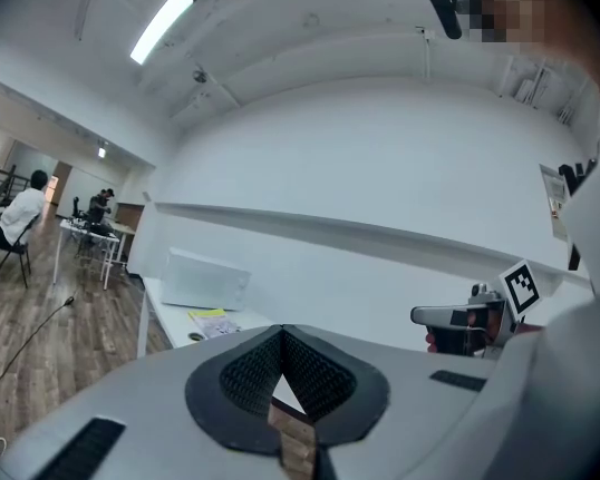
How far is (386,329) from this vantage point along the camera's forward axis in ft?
3.021

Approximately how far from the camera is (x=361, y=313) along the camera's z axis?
0.998 meters

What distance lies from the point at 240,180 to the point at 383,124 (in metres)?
1.296

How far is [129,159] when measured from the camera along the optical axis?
3549 mm

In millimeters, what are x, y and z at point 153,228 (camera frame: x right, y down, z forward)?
(-2541, -208, 2317)

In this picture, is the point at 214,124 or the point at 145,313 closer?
the point at 145,313

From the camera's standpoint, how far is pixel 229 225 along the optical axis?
5.224 ft

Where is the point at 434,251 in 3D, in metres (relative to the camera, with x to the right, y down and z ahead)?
(0.836, 0.065, 0.925)

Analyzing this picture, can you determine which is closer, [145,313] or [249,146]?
[145,313]

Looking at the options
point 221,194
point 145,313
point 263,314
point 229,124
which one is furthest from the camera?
point 229,124

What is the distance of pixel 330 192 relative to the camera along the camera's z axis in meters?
1.114

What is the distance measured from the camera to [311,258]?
1.207m

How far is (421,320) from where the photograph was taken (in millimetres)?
200

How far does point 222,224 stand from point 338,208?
119.1 cm

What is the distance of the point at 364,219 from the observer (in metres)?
0.987

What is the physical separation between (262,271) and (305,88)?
6.564 ft

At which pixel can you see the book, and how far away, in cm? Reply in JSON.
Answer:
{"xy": [210, 322], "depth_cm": 62.5}

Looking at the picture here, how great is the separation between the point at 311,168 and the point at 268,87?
1.482 metres
